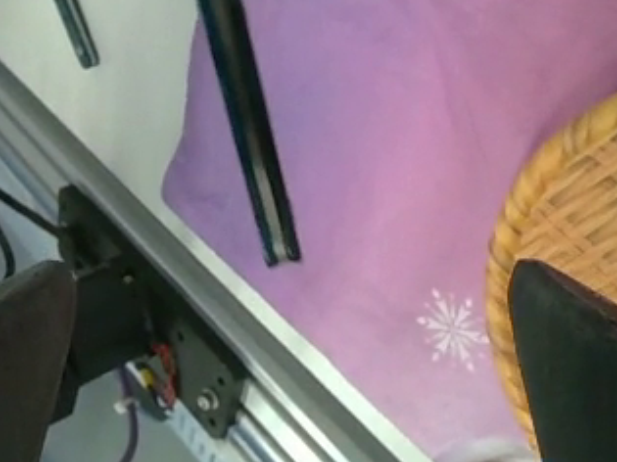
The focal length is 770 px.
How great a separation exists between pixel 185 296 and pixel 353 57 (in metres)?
0.23

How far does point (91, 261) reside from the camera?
53.1 centimetres

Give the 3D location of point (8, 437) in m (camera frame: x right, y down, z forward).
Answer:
(-0.045, 0.031, 0.117)

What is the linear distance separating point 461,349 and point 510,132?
0.10m

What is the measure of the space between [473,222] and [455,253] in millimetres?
18

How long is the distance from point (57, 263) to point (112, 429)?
1.726 ft

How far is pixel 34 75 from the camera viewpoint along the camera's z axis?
20.80 inches

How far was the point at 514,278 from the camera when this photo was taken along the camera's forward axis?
14.8cm

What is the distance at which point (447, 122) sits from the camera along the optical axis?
27.4cm

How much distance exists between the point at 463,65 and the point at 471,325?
104mm

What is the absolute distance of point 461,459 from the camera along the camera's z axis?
0.33 m

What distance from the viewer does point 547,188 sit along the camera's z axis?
0.24 metres

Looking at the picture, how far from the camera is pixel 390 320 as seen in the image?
0.34 m

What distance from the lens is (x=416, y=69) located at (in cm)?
27.4

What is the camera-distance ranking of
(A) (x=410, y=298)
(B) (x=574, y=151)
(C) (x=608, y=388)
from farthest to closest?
(A) (x=410, y=298) → (B) (x=574, y=151) → (C) (x=608, y=388)

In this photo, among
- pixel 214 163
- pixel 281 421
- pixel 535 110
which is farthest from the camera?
pixel 281 421

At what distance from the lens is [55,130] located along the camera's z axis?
533mm

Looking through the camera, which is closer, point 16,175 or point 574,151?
point 574,151

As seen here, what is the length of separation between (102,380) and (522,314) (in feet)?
1.71

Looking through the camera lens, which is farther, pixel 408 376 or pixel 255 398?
pixel 255 398

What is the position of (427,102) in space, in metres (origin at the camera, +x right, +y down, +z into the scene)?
(0.043, -0.047, 0.276)

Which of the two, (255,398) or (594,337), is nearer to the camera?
(594,337)

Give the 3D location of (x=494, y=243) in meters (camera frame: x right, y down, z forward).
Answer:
(0.062, 0.004, 0.255)
